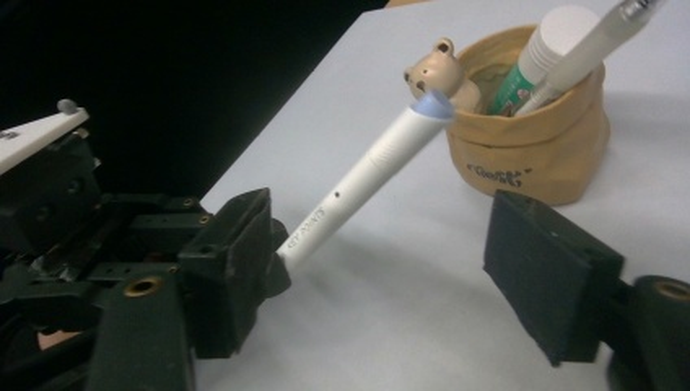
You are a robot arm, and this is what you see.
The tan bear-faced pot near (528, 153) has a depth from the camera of 17.2 centimetres.
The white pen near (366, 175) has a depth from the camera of 11.4 centimetres.
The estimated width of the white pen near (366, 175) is 1.1 centimetres.
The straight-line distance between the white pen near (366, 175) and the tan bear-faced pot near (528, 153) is 10.2 centimetres.
